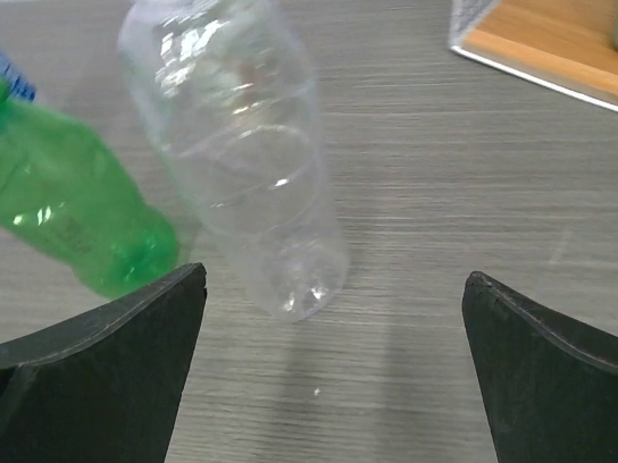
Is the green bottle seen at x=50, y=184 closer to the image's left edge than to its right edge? Yes.
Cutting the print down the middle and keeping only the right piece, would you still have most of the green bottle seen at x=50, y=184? No.
